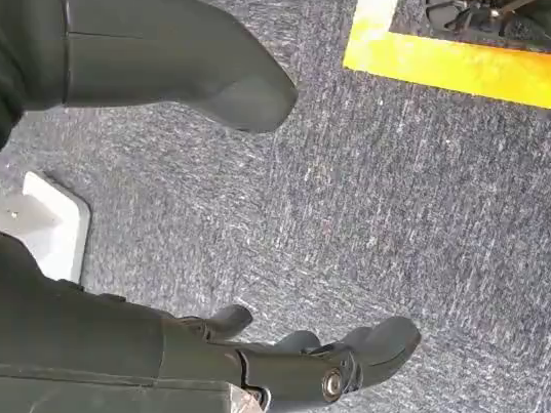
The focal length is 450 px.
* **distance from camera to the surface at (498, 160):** 19.8 inches
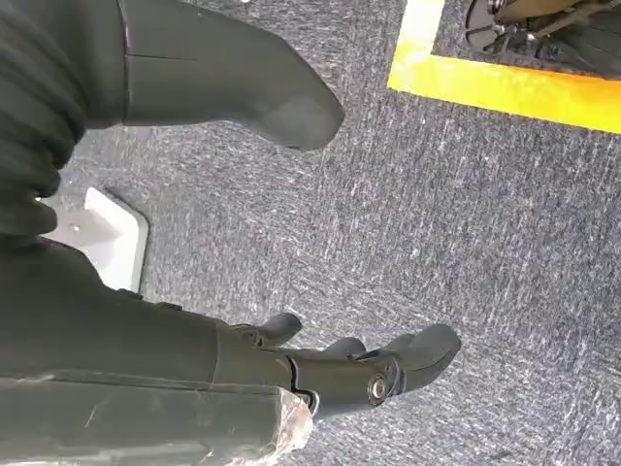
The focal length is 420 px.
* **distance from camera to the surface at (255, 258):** 32.0 inches
